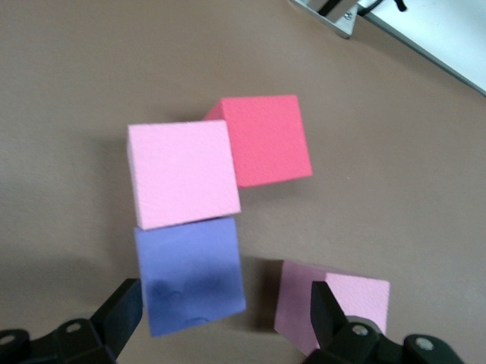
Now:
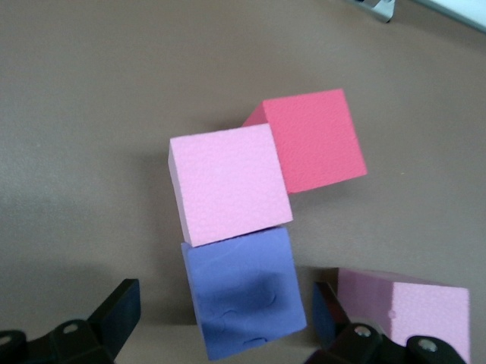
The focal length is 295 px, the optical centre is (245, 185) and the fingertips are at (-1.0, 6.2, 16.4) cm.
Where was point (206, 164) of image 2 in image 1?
[162, 153]
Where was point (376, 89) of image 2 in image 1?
[330, 99]
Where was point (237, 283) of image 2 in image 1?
[183, 267]
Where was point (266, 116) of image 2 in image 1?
[223, 113]
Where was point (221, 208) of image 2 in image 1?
[173, 196]
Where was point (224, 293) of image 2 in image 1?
[170, 275]
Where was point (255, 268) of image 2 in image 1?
[202, 253]
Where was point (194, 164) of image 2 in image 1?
[151, 152]
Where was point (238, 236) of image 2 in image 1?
[188, 222]
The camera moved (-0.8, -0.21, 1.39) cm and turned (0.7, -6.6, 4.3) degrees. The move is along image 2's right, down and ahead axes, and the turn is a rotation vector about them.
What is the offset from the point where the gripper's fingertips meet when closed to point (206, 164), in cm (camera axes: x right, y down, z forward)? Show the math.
In image 1: (162, 153)
Lens distortion: small
With the camera's turn undone = (162, 153) rotated by (-0.7, 6.6, -4.3) degrees = (196, 162)
Disparity in x = 196 - 206 = -10 px
Pixels from centre = 196 - 245 = -49 px
Depth = (focal length * move right - pixels from centre * move ahead) / disparity = (295 * (-0.8) - (-49) * 1.39) / (-10) = (-236 - (-68.11)) / (-10) = -167.89 / (-10) = 16.8 cm
Right of the camera = (x - centre x) * depth / focal length = (206 - 245) * 16.8 / 295 = -2.2 cm
Down from the camera = (y - centre y) * depth / focal length = (164 - 185) * 16.8 / 295 = -1.2 cm
From the fingertips = (right, down, depth) - fingertips = (-2.2, -1.2, 16.8) - (-1.0, 6.2, 16.4) = (-1.2, -7.4, 0.4) cm
Would the fingertips close on that exact spot? no
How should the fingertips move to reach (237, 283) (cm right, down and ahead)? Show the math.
In image 1: (183, 267)
Lens distortion: small
With the camera's turn undone = (183, 267) rotated by (-0.7, 6.6, -4.3) degrees = (224, 273)
Disparity in x = 224 - 237 = -13 px
Pixels from centre = 224 - 245 = -21 px
Depth = (focal length * move right - pixels from centre * move ahead) / disparity = (295 * (-0.8) - (-21) * 1.39) / (-13) = (-236 - (-29.19)) / (-13) = -206.81 / (-13) = 15.9 cm
Right of the camera = (x - centre x) * depth / focal length = (237 - 245) * 15.9 / 295 = -0.4 cm
Down from the camera = (y - centre y) * depth / focal length = (283 - 185) * 15.9 / 295 = 5.3 cm
From the fingertips = (right, down, depth) - fingertips = (-0.4, 5.3, 15.9) - (-1.0, 6.2, 16.4) = (0.6, -0.9, -0.5) cm
Would the fingertips close on that exact spot? yes
